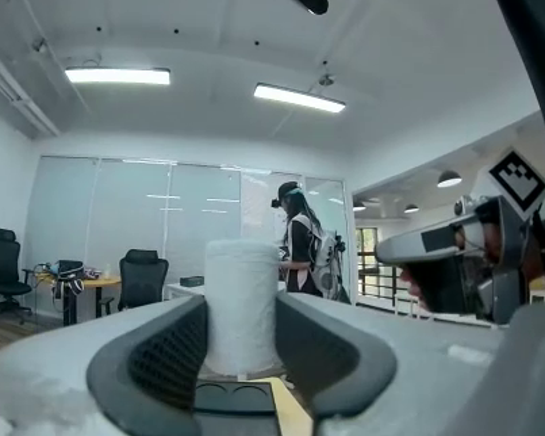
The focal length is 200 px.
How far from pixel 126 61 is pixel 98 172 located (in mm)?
1576

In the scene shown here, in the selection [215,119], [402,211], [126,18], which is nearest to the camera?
[126,18]

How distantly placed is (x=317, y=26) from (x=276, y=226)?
9.035 feet

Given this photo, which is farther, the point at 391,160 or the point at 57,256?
the point at 391,160

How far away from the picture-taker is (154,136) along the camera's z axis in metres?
2.481

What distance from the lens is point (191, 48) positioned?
1799 mm

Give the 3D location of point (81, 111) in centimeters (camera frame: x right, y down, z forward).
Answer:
(-286.6, -158.7, 199.9)

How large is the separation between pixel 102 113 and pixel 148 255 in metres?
2.385

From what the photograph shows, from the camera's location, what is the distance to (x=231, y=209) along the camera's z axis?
111.24 inches

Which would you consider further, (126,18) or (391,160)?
(391,160)

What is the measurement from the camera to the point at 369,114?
3.237m

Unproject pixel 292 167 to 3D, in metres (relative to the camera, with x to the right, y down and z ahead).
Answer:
(0.347, -0.827, 3.308)

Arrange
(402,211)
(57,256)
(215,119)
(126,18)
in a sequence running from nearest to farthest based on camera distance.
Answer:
(126,18) < (57,256) < (215,119) < (402,211)

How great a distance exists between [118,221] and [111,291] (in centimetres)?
91.8

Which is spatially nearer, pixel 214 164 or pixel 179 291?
pixel 179 291

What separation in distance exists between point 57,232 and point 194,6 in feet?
10.882

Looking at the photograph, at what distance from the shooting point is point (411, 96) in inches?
96.06

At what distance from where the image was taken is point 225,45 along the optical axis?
1.968m

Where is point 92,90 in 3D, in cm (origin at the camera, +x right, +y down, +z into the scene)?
(-267.1, -191.8, 196.0)

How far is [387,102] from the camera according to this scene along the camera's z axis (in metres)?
2.856

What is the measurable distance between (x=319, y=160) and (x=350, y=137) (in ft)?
2.900

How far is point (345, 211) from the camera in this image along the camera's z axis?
3.624 m

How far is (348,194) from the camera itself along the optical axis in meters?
3.688
